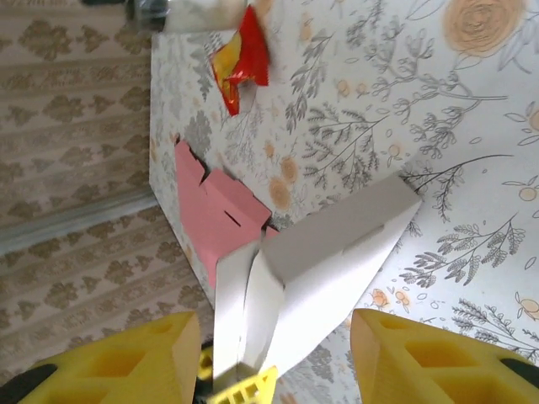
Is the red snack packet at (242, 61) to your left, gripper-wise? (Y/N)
Y

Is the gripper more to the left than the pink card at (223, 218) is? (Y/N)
N

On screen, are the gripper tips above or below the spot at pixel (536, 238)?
below

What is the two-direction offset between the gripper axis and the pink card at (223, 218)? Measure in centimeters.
left by 7.2, down by 16.3

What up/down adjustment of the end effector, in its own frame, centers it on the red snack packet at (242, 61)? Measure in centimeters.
up by 6.1

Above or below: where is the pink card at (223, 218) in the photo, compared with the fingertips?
above

